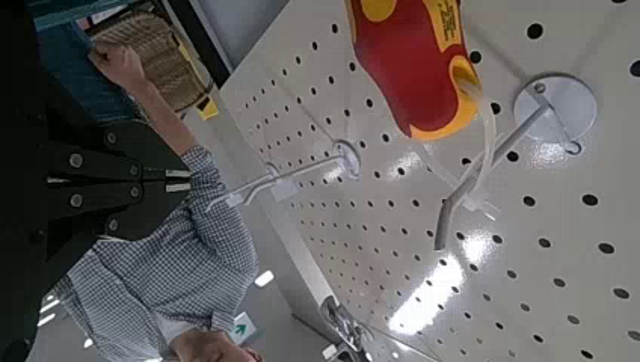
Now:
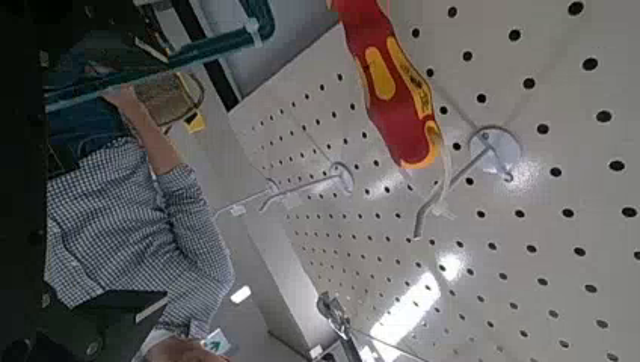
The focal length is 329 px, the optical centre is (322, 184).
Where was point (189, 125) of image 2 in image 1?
[202, 112]
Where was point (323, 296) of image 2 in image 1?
[329, 300]
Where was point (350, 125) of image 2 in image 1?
[352, 92]
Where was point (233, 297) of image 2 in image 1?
[257, 281]
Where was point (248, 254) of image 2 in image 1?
[268, 239]
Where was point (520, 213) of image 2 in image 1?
[590, 199]
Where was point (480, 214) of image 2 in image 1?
[529, 202]
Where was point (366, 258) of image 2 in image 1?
[379, 252]
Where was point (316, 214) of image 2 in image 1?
[321, 202]
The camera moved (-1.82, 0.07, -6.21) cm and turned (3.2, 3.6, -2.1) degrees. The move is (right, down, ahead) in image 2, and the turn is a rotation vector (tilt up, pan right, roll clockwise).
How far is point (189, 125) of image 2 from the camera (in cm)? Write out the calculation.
In image 1: (202, 112)
Lens distortion: small
Corrected for the turn = (202, 112) rotated by (-3.2, -3.6, 2.1) degrees = (182, 125)
Parallax in x = 182 - 189 = -7 px, too small to triangulate
Depth by eye ≈ 215.0 cm
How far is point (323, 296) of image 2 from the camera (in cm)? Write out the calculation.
In image 1: (329, 300)
Lens distortion: small
Corrected for the turn = (329, 300) rotated by (-3.2, -3.6, 2.1) degrees = (304, 321)
Parallax in y = 321 - 296 = 25 px
Pixels from centre = 321 - 184 = 137 px
Depth = (focal length · move down - pixels from centre · move ahead) / parallax = (329 · 0.07 - 137 · (-6.21)) / 25 = (23.03 - (-850.77)) / 25 = 873.8 / 25 = 35.0 cm
